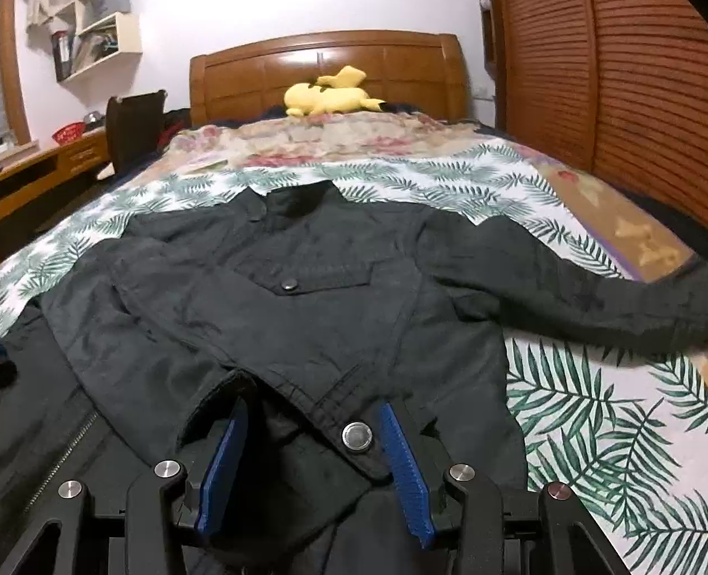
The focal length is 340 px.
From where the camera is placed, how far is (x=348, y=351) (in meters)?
0.225

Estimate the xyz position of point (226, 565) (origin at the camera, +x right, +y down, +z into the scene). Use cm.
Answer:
(-5.0, 11.7, 10.1)

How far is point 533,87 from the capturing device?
0.984 metres

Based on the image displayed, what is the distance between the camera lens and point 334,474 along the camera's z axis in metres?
0.145

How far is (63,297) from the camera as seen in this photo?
0.964 ft

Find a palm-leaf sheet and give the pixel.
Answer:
[628,420]

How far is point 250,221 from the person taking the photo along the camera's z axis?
1.477 feet

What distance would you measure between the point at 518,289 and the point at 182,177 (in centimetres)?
87.7

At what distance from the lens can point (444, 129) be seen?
125.1 cm

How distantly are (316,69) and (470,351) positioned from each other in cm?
170.9

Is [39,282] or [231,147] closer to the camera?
[39,282]

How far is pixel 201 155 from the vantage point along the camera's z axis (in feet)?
3.731

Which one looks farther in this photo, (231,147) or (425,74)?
(425,74)

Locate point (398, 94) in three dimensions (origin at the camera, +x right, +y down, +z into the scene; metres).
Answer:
(0.246, -0.960, 1.499)

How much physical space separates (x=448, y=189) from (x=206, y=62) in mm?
1692

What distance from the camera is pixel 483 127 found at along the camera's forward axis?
1.226 meters

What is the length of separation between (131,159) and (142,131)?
0.155 metres

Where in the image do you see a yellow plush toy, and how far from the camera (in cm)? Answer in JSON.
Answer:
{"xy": [329, 96], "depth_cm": 138.9}

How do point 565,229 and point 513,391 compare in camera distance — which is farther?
point 565,229
